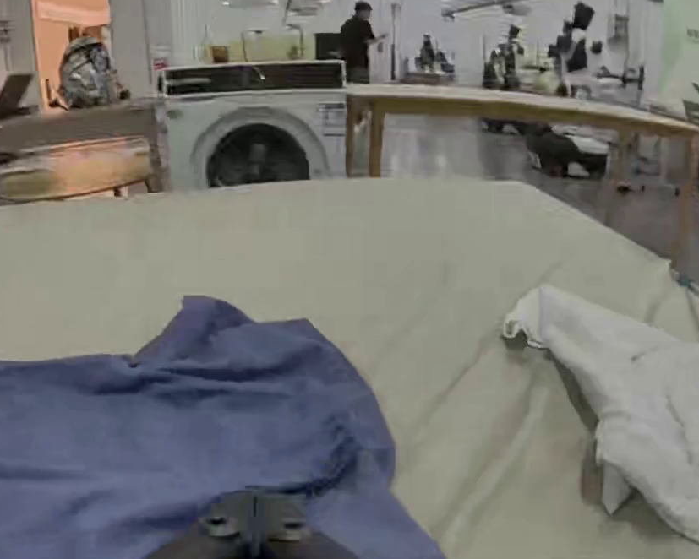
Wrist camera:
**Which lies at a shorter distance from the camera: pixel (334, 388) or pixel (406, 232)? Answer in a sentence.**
The closer one is pixel (334, 388).

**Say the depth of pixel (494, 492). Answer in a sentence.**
It's 314 millimetres away.

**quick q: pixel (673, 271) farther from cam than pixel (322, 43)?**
No

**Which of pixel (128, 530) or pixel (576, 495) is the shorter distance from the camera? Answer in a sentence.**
I'd say pixel (128, 530).

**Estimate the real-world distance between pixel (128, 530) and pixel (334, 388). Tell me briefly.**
Best guess: 204 millimetres.

